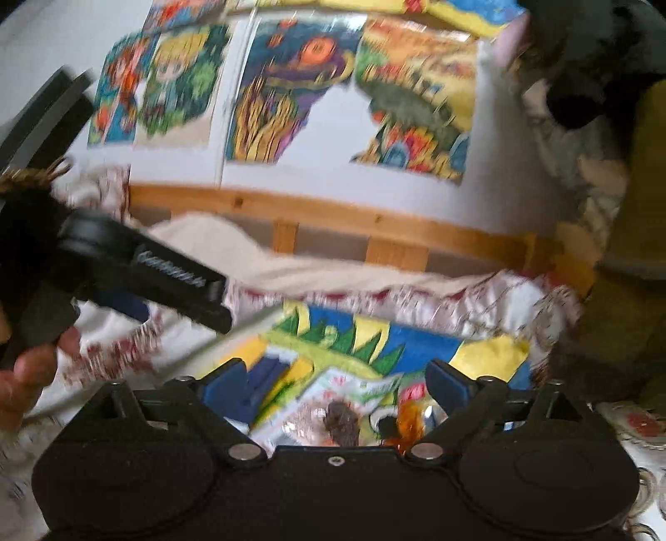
[request] Measure the spot at column 330, row 176 to the spot at column 567, row 97, straight line. Measure in centimeters. Reply in plain English.
[reply] Around 48.5 cm.
[request] What's the camera depth reading for the spot at column 330, row 176? Measure in centimeters. Reply in plain English.
[reply] Somewhere near 62.2 cm.
[request] Please report the distance between the lens and the spot at column 315, row 294. Measure in centimeters. Reply in plain English.
[reply] Depth: 49.9 cm.
[request] depth of the spot at column 567, row 97
Measure in centimeters. Reply in plain English.
[reply] That's 21.1 cm.
[request] how far away is the spot at column 277, row 135 from the camera in this shot
Measure in centimeters. Reply in plain English.
[reply] About 61.0 cm.
[request] How far into the scene is the spot at column 370, row 179, counting from the camera? Measure in centimeters. Reply in plain English.
[reply] Around 61.3 cm.
